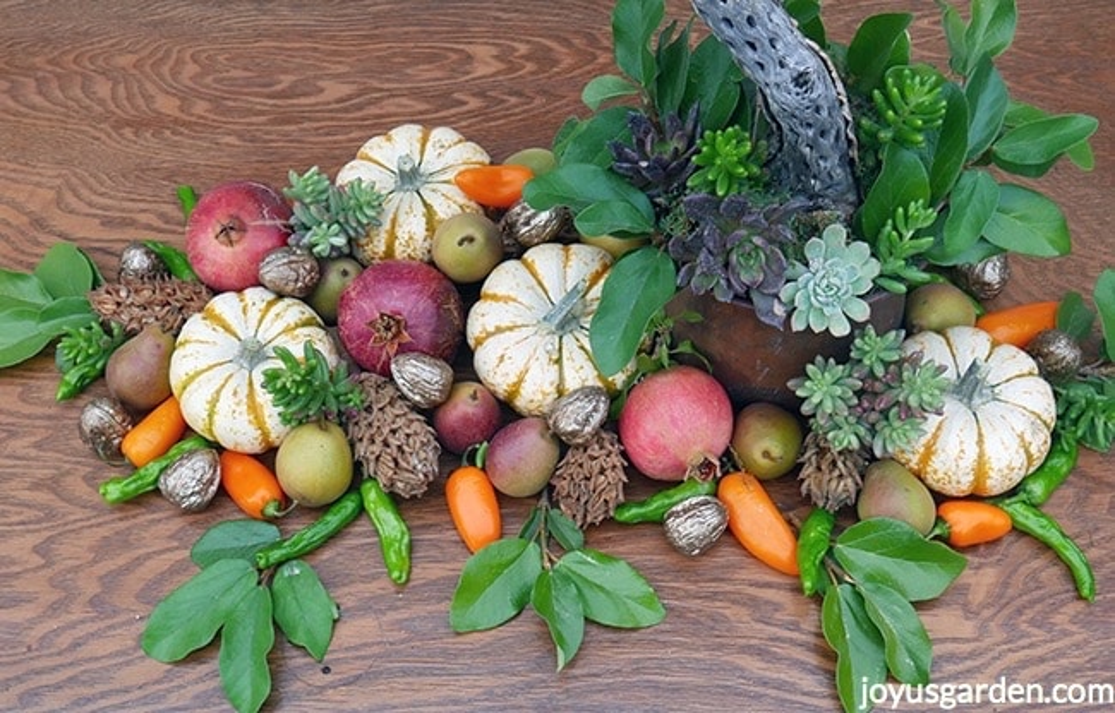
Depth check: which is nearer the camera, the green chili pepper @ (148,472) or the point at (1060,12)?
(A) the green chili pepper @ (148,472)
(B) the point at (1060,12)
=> (A)
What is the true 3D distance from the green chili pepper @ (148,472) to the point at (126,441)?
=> 0.026 meters
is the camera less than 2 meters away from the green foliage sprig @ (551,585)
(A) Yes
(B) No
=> (A)
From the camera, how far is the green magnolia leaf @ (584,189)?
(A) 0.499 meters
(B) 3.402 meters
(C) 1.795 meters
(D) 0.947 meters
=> (D)
